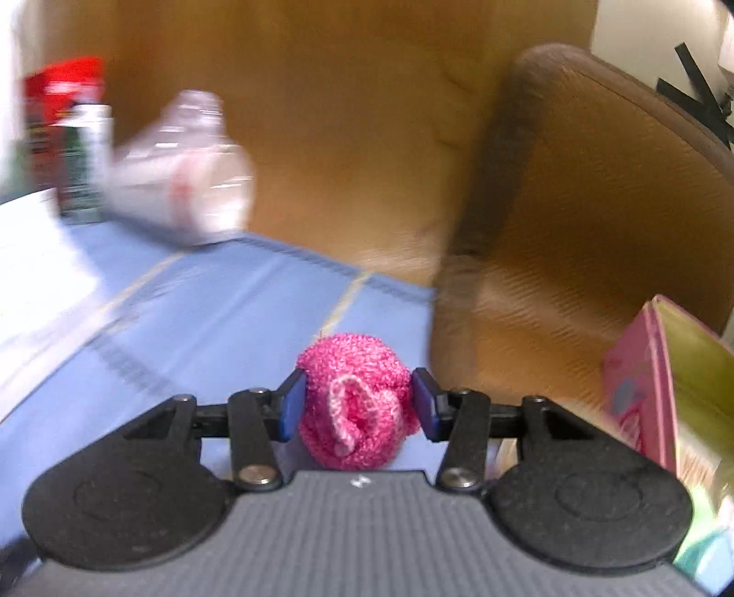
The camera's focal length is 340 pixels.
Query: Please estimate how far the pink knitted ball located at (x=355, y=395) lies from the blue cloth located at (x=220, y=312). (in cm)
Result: roughly 15.4 cm
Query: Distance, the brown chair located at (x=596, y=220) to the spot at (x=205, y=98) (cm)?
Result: Looks like 41.4 cm.
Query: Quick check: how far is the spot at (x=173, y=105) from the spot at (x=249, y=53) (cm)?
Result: They're about 11.7 cm apart.
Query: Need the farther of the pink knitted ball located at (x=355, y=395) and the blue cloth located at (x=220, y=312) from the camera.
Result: That's the blue cloth.
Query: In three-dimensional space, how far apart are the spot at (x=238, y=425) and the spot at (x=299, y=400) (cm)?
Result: My estimate is 4.1 cm.
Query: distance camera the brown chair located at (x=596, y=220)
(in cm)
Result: The brown chair located at (x=596, y=220) sits about 24.3 cm away.
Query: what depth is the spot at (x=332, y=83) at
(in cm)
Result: The depth is 28.2 cm.
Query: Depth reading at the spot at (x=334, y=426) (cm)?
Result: 11.2 cm from the camera.
